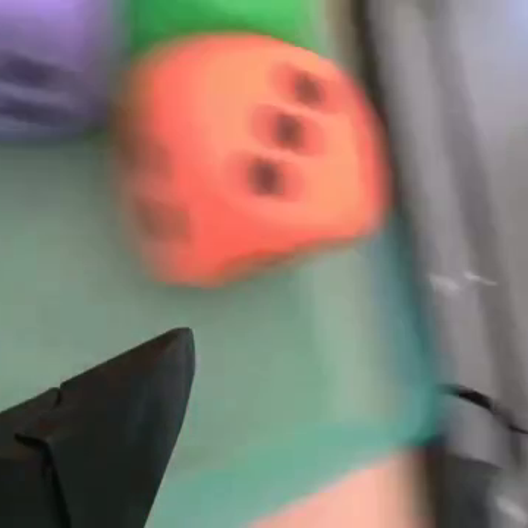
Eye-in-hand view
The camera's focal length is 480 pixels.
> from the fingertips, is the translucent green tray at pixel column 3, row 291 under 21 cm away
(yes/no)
Yes
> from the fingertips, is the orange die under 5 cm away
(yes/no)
No
